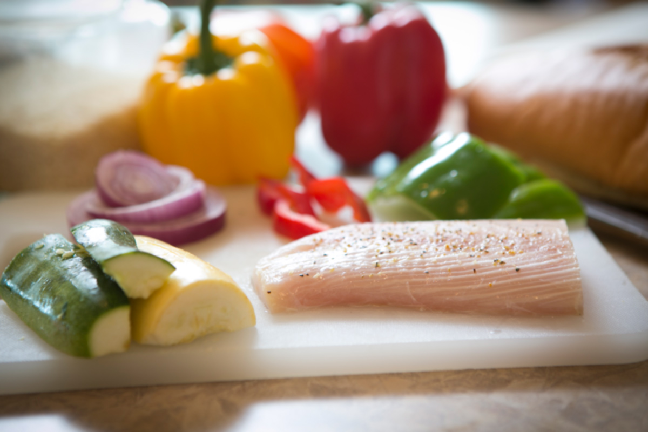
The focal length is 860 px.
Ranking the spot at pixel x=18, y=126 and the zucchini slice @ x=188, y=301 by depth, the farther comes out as the spot at pixel x=18, y=126.
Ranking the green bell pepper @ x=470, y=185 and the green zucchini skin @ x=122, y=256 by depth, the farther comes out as the green bell pepper.
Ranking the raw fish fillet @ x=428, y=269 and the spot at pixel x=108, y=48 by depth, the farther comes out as the spot at pixel x=108, y=48.
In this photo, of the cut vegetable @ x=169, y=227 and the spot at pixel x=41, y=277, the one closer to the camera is the spot at pixel x=41, y=277.
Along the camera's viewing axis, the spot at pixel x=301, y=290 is 0.387 metres out.
